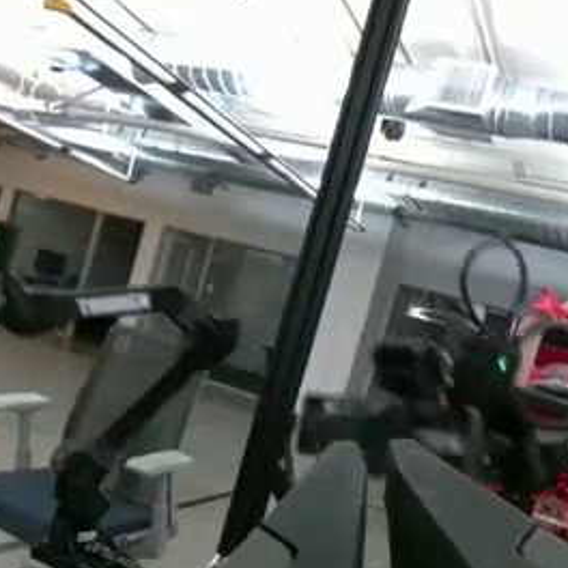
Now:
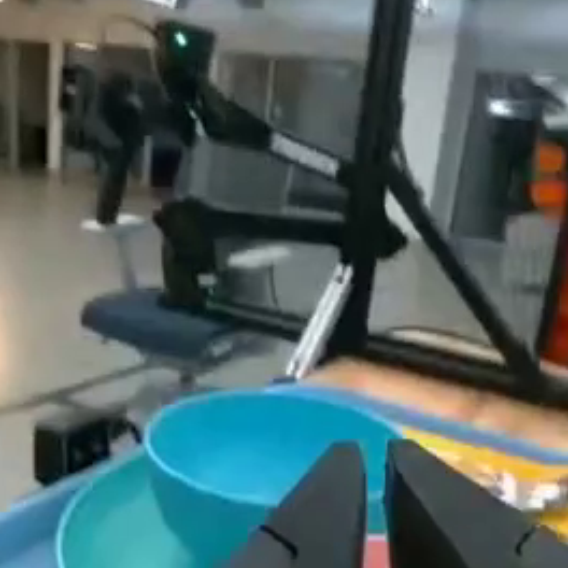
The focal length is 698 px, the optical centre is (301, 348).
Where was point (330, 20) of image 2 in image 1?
[272, 217]
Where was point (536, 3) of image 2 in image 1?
[456, 237]
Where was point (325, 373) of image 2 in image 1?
out of view
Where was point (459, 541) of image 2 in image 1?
on the gripper
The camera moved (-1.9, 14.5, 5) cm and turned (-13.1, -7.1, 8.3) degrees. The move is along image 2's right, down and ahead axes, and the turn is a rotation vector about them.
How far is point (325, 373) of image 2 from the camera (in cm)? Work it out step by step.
Match in image 1: out of view, so can't triangulate
Depth ≈ 77.1 cm
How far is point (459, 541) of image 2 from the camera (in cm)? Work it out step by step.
Match in image 1: it moves with the camera, so can't triangulate
Depth ≈ 7.1 cm
